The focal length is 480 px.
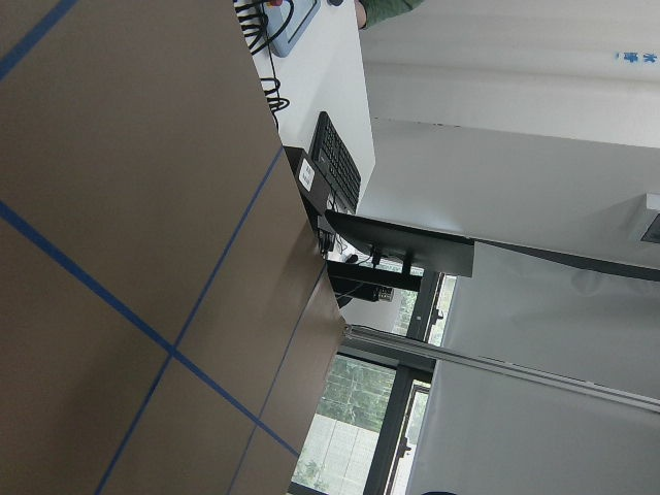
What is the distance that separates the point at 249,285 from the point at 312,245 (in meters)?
0.280

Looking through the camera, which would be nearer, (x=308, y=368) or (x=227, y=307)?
(x=227, y=307)

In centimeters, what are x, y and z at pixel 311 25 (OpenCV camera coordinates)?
(-4.1, -50.6, 108.0)

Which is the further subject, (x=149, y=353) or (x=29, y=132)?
(x=149, y=353)

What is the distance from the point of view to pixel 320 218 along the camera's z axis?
1.207m

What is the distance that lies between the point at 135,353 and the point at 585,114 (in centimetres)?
225.2

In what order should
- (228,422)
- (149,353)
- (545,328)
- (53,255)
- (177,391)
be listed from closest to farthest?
1. (53,255)
2. (149,353)
3. (177,391)
4. (228,422)
5. (545,328)

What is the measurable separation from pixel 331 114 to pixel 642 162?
161.9cm

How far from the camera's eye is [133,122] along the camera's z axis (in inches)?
19.79

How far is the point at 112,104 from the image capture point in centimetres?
47.4

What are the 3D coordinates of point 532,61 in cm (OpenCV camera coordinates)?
(96.4, -89.6, 227.5)

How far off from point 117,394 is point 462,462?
2.283m

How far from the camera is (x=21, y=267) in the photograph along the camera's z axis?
1.355ft

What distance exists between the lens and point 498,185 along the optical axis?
8.338 feet

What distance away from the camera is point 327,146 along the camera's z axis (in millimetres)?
1267

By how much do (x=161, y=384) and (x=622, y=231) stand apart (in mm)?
2644

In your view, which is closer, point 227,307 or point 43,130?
point 43,130

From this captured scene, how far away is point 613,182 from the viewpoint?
227.9 centimetres

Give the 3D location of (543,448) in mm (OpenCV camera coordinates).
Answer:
(1073, 997, 2397)

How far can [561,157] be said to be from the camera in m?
2.247

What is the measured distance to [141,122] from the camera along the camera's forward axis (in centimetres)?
51.4

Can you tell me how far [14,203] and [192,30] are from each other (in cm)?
29.2

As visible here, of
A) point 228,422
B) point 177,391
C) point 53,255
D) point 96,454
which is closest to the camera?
point 53,255
